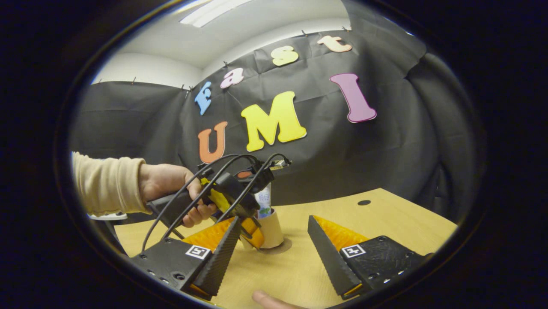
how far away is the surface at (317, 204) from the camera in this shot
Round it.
55 cm.
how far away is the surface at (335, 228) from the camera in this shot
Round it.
10 cm.
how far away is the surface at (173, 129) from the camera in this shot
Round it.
106 cm.
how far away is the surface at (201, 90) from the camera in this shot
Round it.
107 cm.
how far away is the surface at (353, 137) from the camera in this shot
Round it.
50 cm.
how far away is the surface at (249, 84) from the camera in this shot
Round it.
82 cm.
